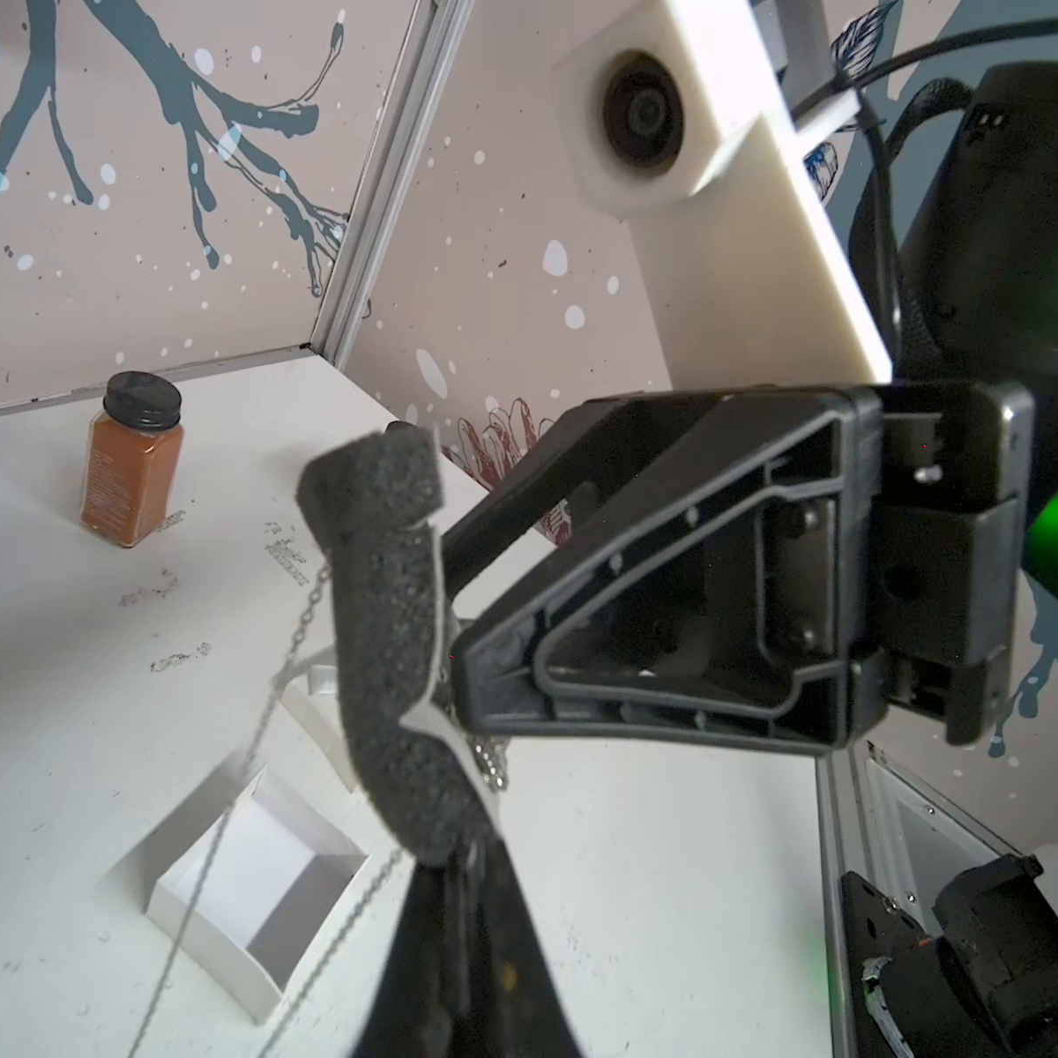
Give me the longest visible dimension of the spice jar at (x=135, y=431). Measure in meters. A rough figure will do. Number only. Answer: 0.11
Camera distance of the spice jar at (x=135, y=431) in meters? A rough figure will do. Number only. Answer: 0.36
